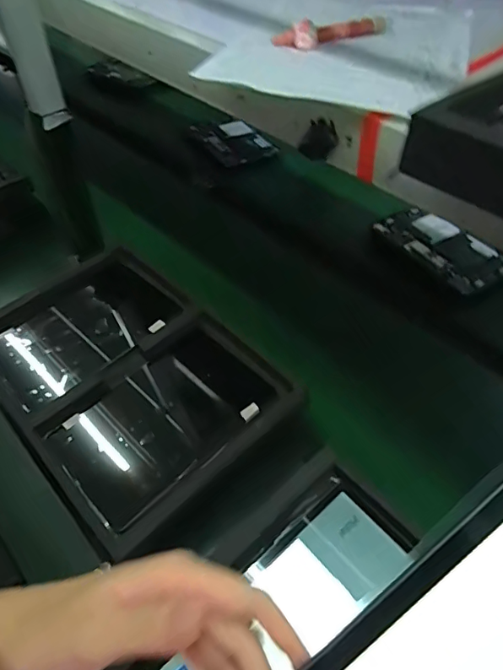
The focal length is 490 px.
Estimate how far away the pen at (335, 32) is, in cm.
46.6
